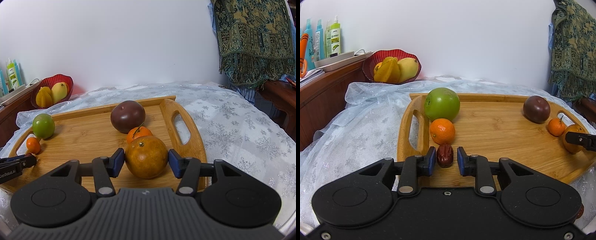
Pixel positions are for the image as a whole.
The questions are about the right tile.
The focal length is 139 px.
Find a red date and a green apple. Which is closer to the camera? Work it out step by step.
Red date: at (444, 155), depth ≈ 15.3 cm
Green apple: at (442, 104), depth ≈ 20.6 cm
Depths: 15.3 < 20.6
Closer: red date
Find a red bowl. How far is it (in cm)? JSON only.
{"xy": [392, 64], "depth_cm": 36.1}
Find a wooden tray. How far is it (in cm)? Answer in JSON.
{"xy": [494, 137], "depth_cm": 21.0}
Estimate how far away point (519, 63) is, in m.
0.601
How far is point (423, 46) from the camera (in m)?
0.549
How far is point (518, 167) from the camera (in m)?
0.081
